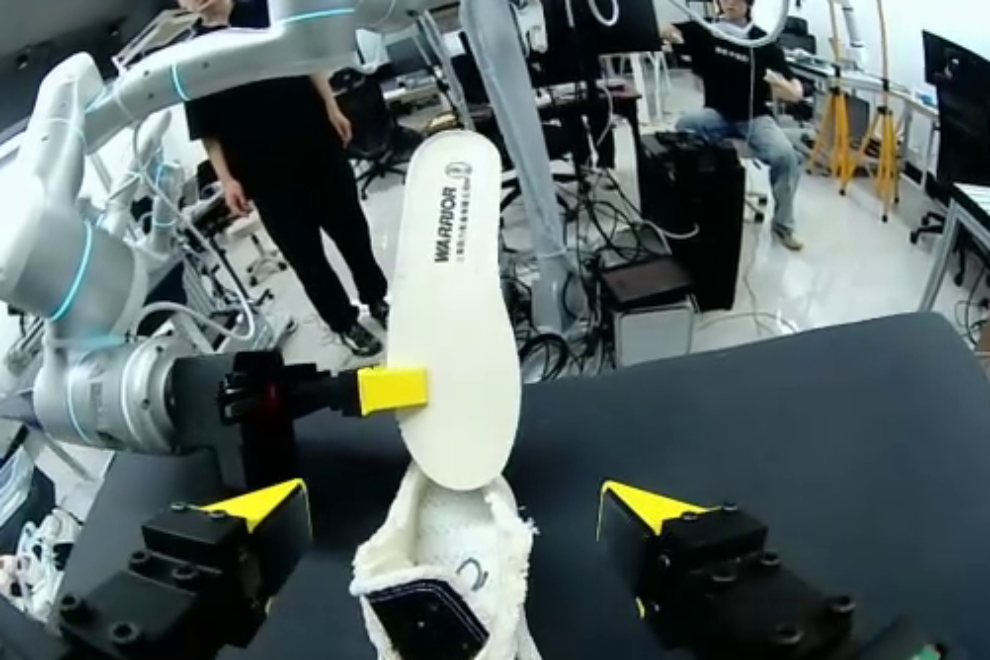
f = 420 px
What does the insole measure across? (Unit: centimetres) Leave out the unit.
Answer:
7.0
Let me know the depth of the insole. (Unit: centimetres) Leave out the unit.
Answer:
24.8
